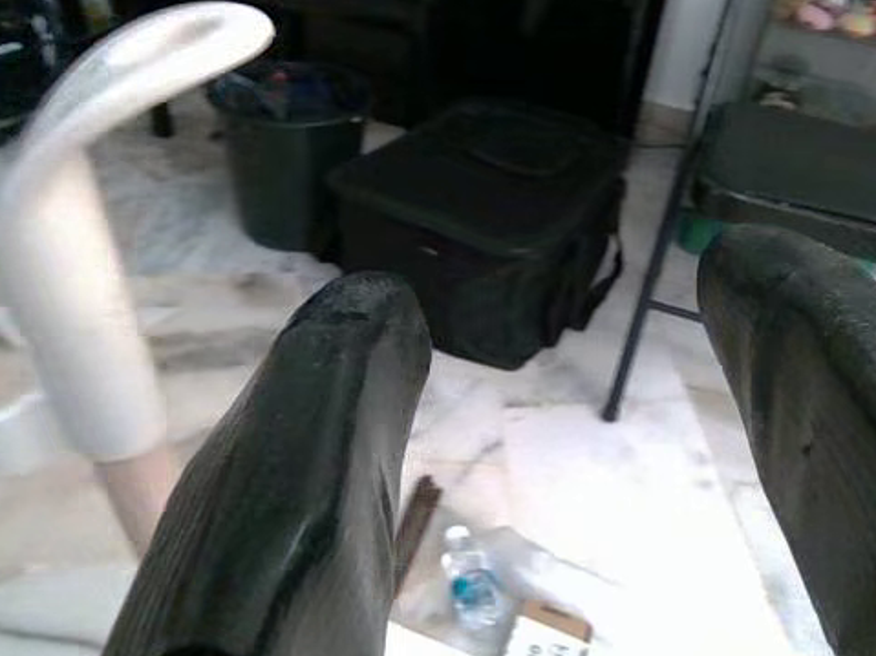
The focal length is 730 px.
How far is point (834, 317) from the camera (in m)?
0.070
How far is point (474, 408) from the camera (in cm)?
106.3
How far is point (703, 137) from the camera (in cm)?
100.9
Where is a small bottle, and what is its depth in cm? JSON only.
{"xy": [478, 600], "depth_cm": 81.3}
